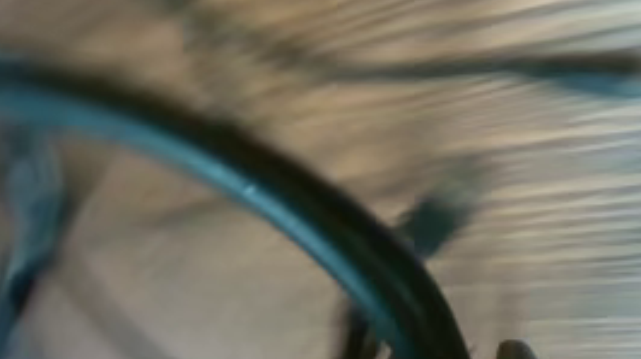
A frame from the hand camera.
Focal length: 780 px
> Which is nearer to us in this shot, the spot at pixel [210, 227] or the spot at pixel [321, 97]?
The spot at pixel [321, 97]
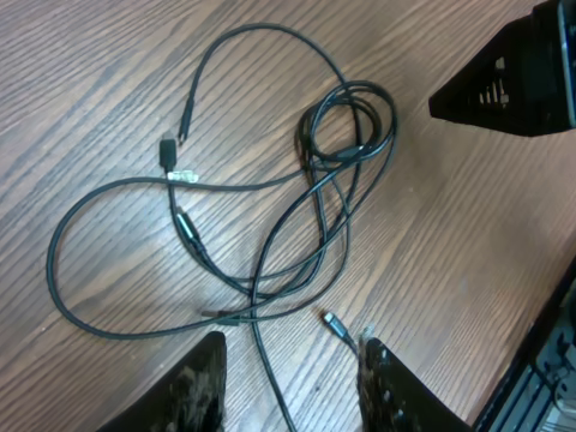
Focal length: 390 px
> Which is nearer to us in this shot, the spot at pixel [181, 58] or the spot at pixel [473, 394]?
The spot at pixel [181, 58]
